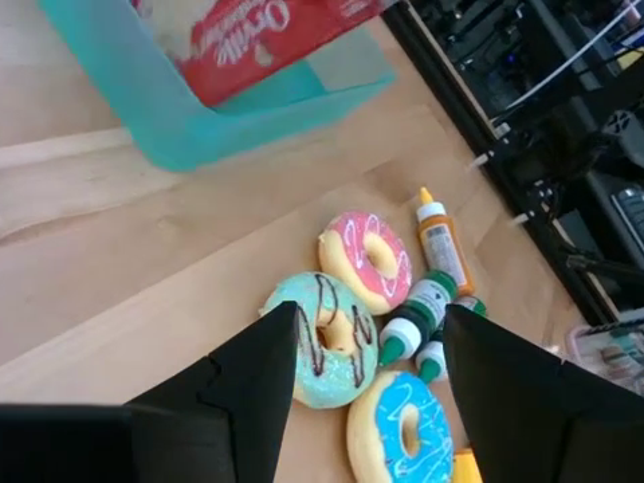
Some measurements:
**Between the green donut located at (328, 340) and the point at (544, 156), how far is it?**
0.508 metres

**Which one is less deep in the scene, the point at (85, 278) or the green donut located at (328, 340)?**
The point at (85, 278)

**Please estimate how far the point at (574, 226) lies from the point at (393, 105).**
0.570 metres

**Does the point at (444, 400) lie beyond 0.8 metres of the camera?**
No

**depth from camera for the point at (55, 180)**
0.220 metres

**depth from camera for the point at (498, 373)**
0.076 metres

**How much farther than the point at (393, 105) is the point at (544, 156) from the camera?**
0.081 metres

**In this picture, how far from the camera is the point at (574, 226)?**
0.884 metres

